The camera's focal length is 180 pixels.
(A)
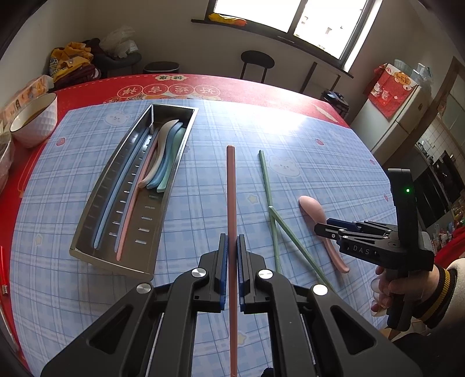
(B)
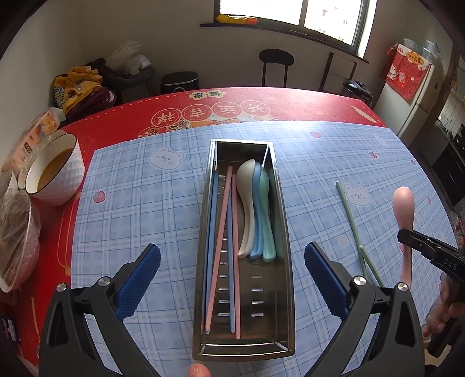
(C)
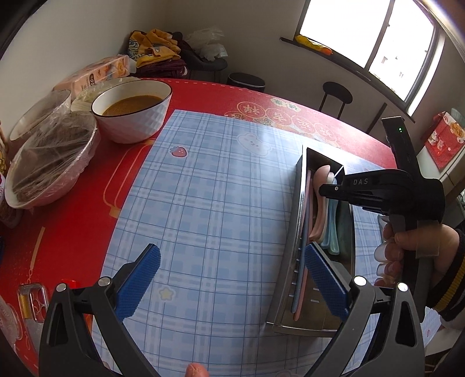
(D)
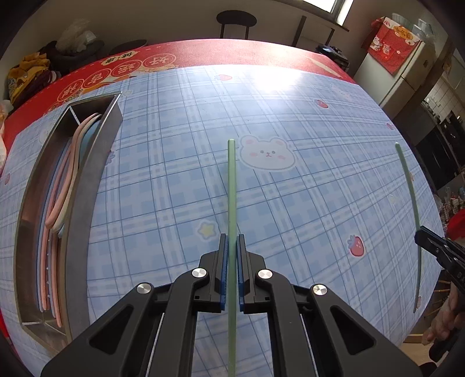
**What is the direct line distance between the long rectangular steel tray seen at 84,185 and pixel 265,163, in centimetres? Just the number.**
18.0

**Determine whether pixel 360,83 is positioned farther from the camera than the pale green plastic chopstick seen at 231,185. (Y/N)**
Y.

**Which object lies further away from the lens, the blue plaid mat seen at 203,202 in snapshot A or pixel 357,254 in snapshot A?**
blue plaid mat seen at 203,202 in snapshot A

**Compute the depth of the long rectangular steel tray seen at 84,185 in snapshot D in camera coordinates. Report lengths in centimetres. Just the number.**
11.8

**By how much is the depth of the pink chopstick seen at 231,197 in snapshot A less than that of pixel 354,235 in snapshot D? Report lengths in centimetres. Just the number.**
2.3

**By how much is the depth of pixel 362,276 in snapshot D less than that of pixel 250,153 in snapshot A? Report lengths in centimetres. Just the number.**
17.5

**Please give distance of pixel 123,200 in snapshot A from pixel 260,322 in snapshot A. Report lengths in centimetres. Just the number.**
22.7

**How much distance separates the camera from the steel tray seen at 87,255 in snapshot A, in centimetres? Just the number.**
12.2

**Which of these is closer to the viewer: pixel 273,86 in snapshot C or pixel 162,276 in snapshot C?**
pixel 162,276 in snapshot C

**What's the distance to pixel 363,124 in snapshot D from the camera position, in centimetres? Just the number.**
27.5

